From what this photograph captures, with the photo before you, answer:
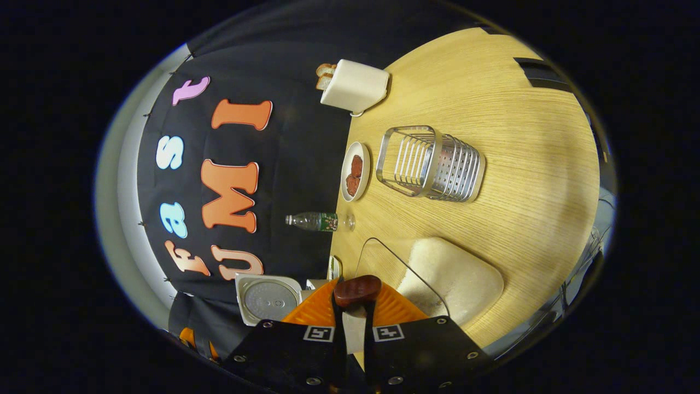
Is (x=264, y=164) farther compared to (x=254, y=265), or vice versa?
(x=254, y=265)

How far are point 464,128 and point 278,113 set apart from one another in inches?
28.80

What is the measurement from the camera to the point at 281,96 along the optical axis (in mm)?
603

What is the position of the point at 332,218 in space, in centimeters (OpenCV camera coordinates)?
(-6.1, 5.9, 52.1)

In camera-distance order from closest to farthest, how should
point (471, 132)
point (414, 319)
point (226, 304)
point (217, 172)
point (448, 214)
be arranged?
1. point (414, 319)
2. point (471, 132)
3. point (448, 214)
4. point (217, 172)
5. point (226, 304)

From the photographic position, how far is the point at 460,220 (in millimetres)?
196

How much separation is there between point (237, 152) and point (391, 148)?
65.7 centimetres

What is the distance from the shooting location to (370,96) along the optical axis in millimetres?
363

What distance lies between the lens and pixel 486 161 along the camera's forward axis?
156 millimetres

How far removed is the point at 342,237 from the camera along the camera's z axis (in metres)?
0.685

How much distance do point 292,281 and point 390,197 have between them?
0.433 m

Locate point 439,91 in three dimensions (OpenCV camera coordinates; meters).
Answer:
(0.146, -0.212, 0.213)

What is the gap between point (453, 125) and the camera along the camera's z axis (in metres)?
0.201

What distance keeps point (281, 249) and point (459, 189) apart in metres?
0.870

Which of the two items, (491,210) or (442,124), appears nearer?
(491,210)

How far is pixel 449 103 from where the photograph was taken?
198mm

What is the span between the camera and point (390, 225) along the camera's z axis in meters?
0.366
